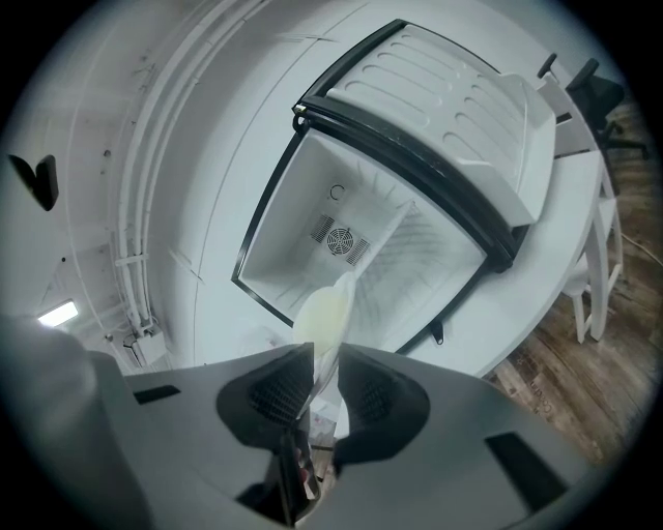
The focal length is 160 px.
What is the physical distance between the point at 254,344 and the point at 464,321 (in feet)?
4.468

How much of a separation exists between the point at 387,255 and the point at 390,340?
0.245m

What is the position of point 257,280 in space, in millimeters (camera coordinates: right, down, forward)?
(-186, 40, 395)

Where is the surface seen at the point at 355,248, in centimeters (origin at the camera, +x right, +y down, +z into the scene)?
(8.7, -5.0, 48.0)

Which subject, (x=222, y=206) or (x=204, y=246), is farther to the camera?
(x=204, y=246)

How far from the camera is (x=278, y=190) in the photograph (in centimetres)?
28.4

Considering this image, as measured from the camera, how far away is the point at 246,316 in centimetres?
126.1

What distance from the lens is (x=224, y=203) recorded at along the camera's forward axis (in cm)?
102.7

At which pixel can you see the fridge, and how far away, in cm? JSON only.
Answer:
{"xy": [351, 233], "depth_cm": 47.2}

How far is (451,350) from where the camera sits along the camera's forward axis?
0.238m

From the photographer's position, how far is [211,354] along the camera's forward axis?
5.486ft

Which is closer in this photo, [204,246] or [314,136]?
[314,136]

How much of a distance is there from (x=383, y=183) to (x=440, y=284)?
0.247 metres

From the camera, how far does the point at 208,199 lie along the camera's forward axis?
1057 millimetres

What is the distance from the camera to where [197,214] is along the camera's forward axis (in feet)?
3.687

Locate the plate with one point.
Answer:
(323, 316)

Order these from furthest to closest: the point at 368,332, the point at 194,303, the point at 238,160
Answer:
the point at 194,303 → the point at 238,160 → the point at 368,332

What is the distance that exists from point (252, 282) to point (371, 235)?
361 mm

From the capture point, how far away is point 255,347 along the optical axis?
112.5cm
